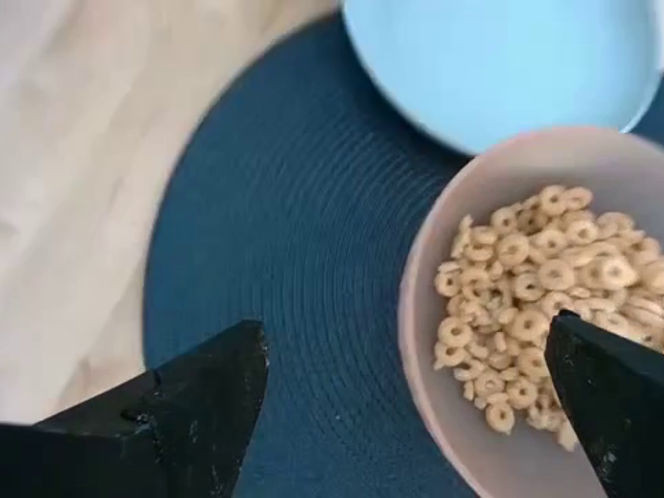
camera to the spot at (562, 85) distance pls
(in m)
0.270 meters.
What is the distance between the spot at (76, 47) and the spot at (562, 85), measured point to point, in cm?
27.9 centimeters.
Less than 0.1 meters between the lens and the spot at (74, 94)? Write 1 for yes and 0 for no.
0
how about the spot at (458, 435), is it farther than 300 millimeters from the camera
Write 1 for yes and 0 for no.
0
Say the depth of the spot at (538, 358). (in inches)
8.5 inches.
